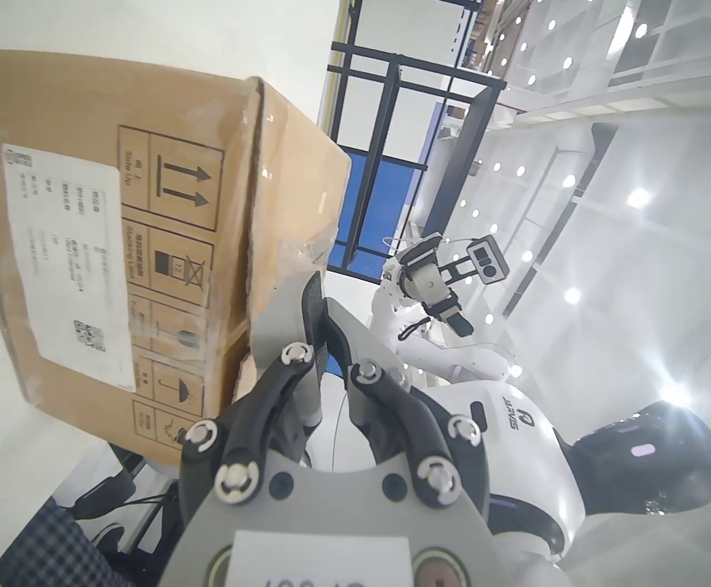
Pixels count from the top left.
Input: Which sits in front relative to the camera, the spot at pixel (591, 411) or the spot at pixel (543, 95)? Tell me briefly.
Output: The spot at pixel (591, 411), I think.
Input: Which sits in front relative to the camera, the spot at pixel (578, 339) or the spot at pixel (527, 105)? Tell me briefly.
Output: The spot at pixel (578, 339), I think.
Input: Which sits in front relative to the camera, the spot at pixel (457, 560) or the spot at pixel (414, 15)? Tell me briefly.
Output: The spot at pixel (457, 560), I think.
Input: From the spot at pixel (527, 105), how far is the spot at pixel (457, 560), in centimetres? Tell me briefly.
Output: That's roughly 717 cm.
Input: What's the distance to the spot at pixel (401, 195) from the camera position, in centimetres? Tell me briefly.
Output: Its depth is about 300 cm.
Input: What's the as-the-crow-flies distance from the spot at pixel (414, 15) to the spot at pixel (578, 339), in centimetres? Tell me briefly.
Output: Around 470 cm.
